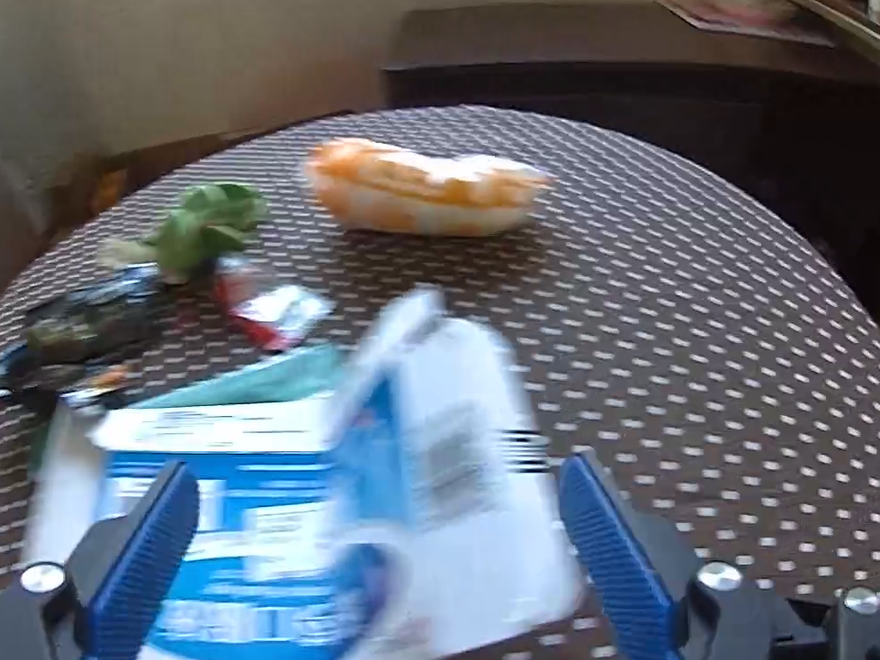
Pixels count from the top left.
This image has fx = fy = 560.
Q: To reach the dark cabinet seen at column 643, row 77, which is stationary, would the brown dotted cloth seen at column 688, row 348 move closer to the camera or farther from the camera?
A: farther
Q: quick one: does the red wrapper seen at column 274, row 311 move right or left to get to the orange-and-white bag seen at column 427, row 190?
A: right
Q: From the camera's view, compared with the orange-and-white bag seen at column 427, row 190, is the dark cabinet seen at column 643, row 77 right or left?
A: right
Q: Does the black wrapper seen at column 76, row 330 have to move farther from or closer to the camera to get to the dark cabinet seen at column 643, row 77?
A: farther
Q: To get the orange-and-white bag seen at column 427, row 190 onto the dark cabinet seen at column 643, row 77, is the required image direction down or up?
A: up
